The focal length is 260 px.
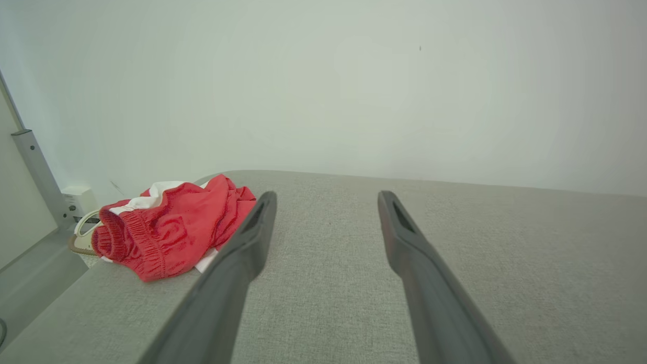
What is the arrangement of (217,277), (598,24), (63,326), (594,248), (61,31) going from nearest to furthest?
1. (217,277)
2. (63,326)
3. (594,248)
4. (598,24)
5. (61,31)

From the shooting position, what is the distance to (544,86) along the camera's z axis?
530 mm

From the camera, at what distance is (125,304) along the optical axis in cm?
24.1

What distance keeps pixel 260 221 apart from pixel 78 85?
34.03 inches

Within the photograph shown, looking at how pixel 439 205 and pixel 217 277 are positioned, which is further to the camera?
pixel 439 205

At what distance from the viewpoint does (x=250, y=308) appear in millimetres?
234

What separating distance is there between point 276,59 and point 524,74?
540 mm

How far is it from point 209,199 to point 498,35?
62.5 cm

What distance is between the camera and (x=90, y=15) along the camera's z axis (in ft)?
1.81

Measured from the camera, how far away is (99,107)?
0.65 m

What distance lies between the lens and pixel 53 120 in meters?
0.68

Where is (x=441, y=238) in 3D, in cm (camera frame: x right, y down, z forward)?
(14.4, 7.0, 31.5)

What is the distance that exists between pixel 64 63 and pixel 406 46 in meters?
0.84

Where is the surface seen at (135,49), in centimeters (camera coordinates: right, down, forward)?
(-44.8, -31.6, 57.8)

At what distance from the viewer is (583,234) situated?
331 mm

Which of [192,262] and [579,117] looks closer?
[192,262]

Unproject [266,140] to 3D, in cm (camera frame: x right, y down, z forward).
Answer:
(-14.6, -10.6, 64.3)

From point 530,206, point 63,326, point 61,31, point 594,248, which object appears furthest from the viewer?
point 61,31

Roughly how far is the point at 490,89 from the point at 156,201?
660 mm

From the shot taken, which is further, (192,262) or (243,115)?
(243,115)

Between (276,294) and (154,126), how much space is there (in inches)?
24.77

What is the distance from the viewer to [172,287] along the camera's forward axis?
0.837 ft

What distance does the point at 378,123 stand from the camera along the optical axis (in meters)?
0.60
